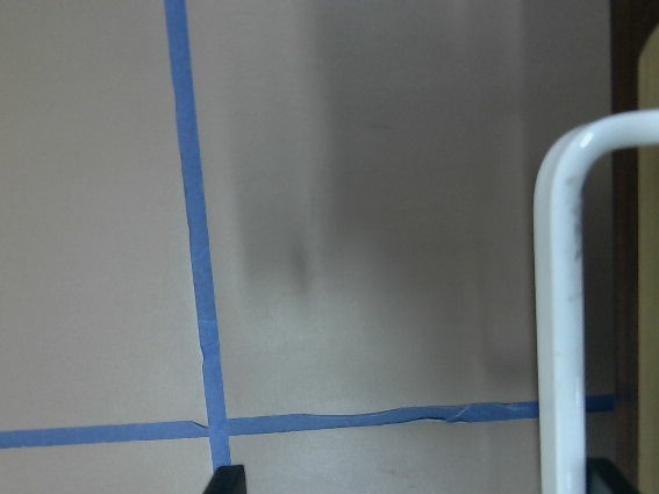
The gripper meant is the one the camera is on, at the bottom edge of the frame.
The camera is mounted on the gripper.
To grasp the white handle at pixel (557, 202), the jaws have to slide right.
